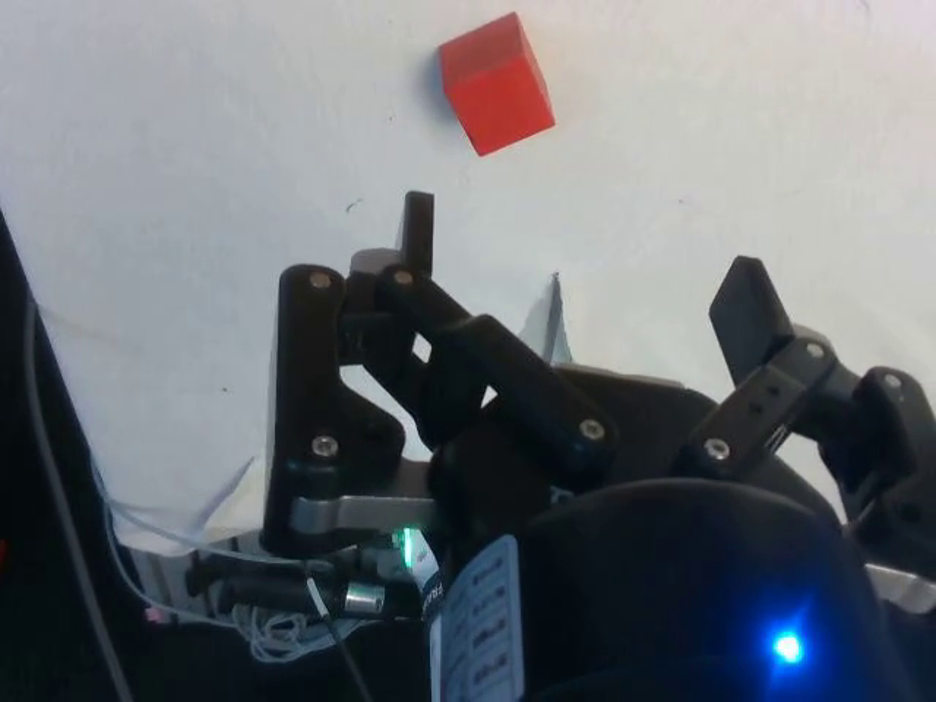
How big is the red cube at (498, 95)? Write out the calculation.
Real span ≈ 6.7 cm
Opposite edges: (471, 31), (517, 139)
Span in the image = √((517 - 471)² + (139 - 31)²) = 117 px
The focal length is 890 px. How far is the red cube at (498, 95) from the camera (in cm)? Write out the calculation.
Distance from the camera = focal length · real span / span in the image = 890 · 6.7 / 117 = 51.0 cm
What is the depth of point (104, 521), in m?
0.860
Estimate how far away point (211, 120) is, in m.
0.551
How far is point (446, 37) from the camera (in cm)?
52.2
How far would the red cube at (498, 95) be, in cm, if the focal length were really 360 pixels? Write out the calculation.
Distance from the camera = focal length · real span / span in the image = 360 · 6.7 / 117 = 20.6 cm
